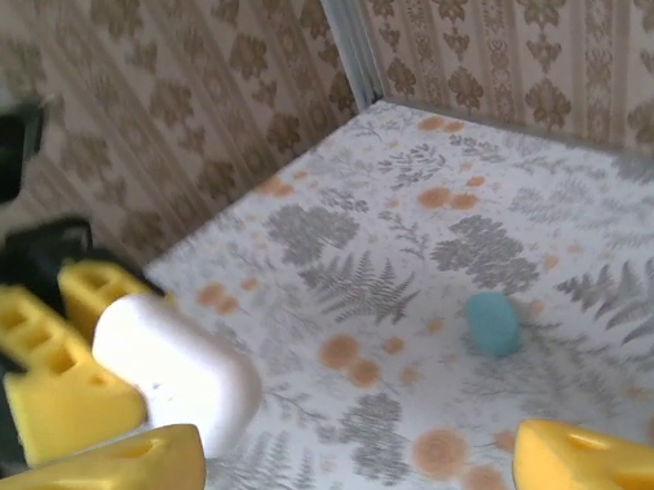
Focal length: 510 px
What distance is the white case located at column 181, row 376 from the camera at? 15.6 centimetres.
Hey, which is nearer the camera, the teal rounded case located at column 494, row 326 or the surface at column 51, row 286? The surface at column 51, row 286.
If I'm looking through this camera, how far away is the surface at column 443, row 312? 48.9 centimetres.
